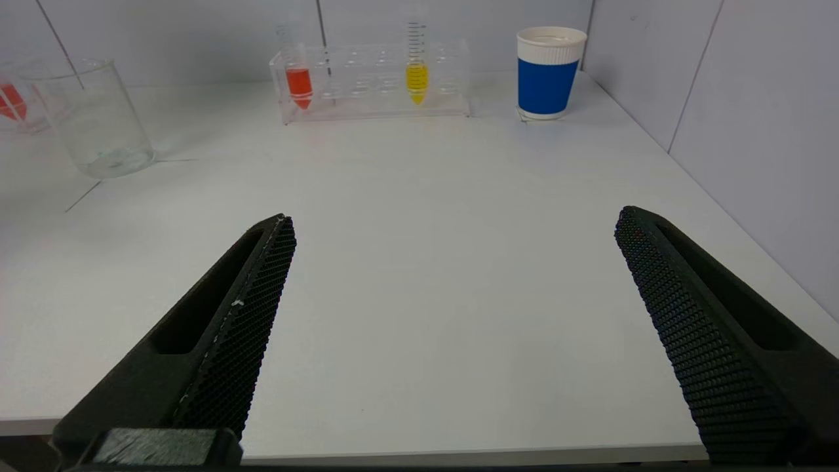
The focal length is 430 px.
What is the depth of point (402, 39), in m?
0.65
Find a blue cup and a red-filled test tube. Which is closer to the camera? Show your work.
Blue cup: pixel (552, 44), depth: about 45.4 cm
Red-filled test tube: pixel (298, 77), depth: about 51.6 cm
Compare the depths: 45.4 < 51.6
Answer: blue cup
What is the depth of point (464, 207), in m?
0.38
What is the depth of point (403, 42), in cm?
64.8
